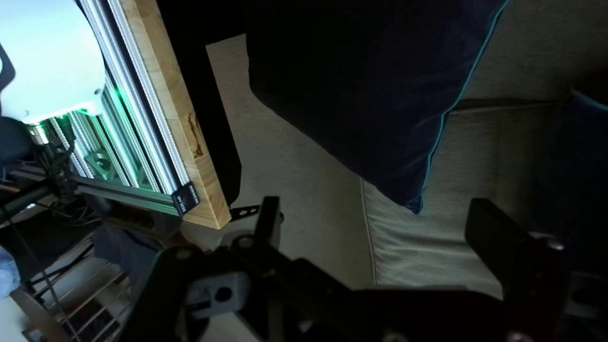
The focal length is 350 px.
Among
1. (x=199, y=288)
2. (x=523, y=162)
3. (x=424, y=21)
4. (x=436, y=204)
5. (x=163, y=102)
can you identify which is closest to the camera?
(x=199, y=288)

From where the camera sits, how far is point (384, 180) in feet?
1.740

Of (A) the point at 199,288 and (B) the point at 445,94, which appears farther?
(B) the point at 445,94

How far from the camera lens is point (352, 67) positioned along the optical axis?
0.436m

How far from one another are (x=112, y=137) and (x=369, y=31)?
0.377 metres

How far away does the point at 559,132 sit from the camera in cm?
42.1

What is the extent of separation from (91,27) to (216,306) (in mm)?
410

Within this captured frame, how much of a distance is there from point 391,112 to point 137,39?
322 mm

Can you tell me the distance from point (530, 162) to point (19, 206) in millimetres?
854

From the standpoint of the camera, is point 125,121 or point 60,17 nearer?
point 60,17

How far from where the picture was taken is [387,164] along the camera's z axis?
50.6 centimetres

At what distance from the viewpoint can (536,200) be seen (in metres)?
0.463

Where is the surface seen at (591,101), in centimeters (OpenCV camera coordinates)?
(31.2, -7.8, 38.2)

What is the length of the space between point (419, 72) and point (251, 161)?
125.4cm

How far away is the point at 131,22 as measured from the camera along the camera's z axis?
1.325ft

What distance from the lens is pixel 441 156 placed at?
61.6 centimetres

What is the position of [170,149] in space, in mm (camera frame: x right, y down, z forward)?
(-189, -32, 483)

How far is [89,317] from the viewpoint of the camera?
2435 mm

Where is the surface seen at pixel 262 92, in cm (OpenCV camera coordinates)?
(-7.9, -14.3, 62.2)

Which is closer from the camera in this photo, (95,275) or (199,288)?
(199,288)

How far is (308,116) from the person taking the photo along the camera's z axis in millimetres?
544

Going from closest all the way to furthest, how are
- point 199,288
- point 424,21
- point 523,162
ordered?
1. point 199,288
2. point 424,21
3. point 523,162

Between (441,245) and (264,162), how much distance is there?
38.89 inches
